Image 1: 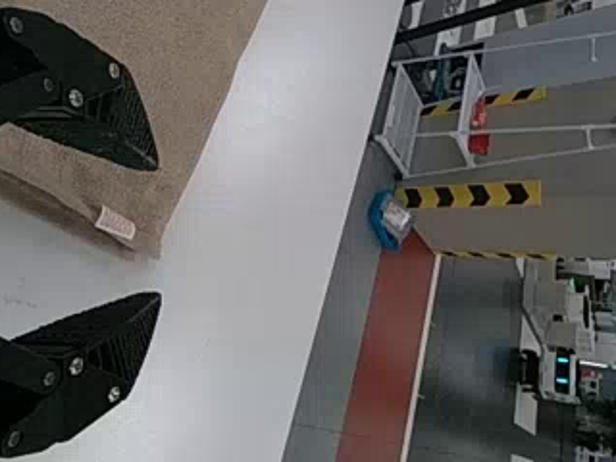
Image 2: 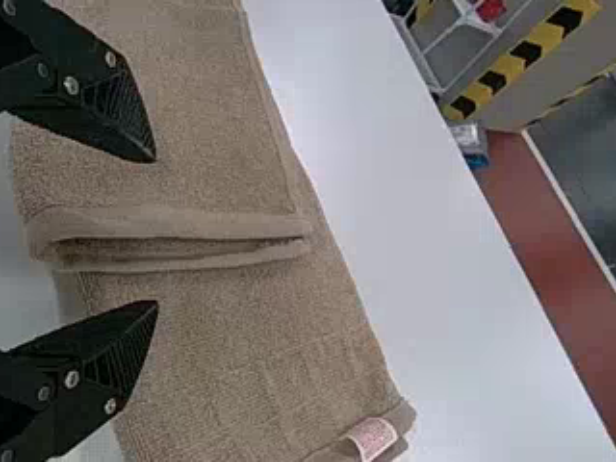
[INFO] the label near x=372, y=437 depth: 23cm
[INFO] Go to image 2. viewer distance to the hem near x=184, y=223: 23cm
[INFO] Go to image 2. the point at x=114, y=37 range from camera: 29cm
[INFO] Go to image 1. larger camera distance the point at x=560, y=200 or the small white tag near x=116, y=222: the point at x=560, y=200
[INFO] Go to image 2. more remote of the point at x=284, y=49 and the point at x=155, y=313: the point at x=284, y=49
